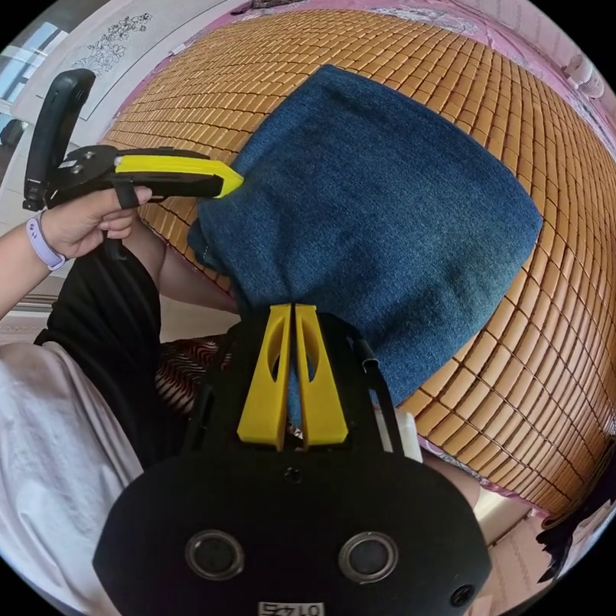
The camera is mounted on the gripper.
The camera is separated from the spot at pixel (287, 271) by 6 inches.
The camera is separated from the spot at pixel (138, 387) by 8 inches.
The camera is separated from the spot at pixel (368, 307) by 5 inches.
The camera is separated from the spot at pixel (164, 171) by 5 inches.
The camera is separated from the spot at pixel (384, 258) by 5 inches.
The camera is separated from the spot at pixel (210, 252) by 7 inches.
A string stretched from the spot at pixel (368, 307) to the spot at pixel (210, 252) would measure 6 inches.
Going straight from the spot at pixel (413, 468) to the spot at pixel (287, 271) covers 5 inches.
